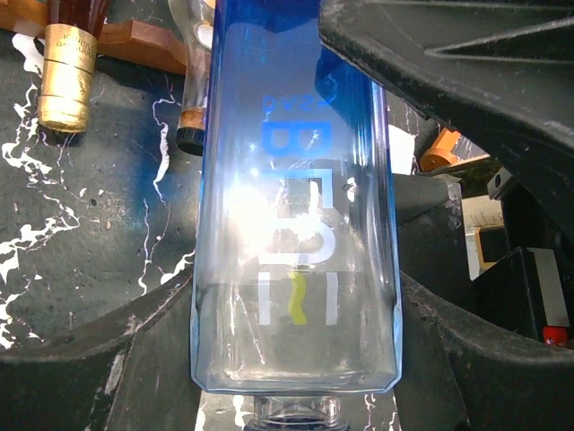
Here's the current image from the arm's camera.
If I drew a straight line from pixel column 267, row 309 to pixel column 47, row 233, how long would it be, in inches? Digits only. 9.1
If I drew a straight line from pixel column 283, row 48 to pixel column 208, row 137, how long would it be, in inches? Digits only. 1.6
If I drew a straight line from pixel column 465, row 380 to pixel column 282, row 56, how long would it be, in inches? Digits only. 4.4
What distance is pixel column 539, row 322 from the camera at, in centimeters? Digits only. 12.5
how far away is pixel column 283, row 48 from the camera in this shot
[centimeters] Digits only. 13.5
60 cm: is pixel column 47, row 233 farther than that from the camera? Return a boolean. False
